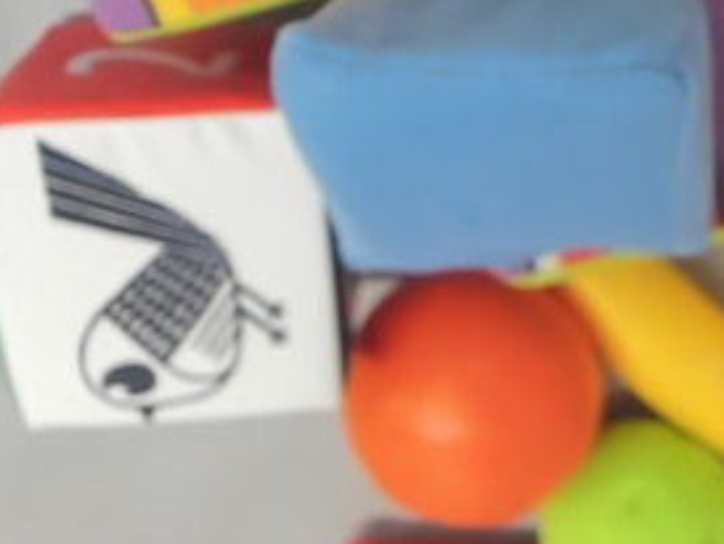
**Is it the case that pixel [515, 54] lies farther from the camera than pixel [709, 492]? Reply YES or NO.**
NO

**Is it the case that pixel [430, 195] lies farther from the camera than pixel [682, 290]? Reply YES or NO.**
NO

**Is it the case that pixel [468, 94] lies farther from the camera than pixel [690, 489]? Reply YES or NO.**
NO

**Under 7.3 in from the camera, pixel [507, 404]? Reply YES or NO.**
NO

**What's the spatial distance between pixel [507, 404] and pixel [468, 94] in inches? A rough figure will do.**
around 6 in

